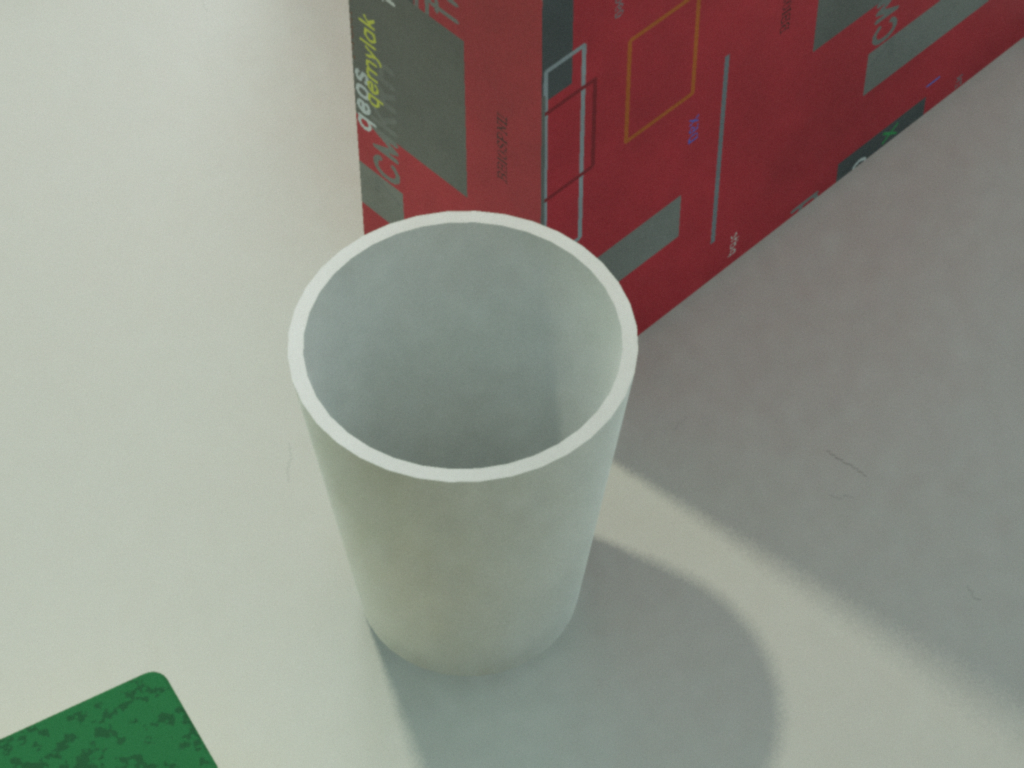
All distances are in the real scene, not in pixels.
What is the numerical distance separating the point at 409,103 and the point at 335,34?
4.79 inches

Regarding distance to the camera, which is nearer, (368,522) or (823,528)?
(368,522)

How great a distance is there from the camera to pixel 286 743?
0.596m

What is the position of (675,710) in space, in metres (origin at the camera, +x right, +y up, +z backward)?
(0.035, -0.069, -0.600)

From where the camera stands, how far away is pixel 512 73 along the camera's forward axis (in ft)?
1.877

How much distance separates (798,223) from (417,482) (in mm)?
183

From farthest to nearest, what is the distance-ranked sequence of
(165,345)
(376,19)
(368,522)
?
1. (165,345)
2. (376,19)
3. (368,522)

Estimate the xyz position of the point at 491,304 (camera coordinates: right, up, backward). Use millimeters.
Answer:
(-4, 17, -590)

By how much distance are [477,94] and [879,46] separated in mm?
125

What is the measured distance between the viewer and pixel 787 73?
0.641 m

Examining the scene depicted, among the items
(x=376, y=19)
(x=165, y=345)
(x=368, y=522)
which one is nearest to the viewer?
(x=368, y=522)

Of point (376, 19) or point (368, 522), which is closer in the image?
point (368, 522)

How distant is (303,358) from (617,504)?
0.109 metres

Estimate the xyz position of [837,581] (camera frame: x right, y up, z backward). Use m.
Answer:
(0.072, -0.043, -0.621)

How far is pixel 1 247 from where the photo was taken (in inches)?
26.87

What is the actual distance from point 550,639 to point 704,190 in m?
0.112

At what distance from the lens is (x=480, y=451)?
24.45 inches

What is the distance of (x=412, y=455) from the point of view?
617 mm

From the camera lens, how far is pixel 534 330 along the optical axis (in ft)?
1.938

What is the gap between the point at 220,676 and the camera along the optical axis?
60.6 centimetres

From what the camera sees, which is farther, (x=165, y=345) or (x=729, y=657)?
(x=165, y=345)

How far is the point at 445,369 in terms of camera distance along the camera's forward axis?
603mm

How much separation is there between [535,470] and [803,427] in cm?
12.8
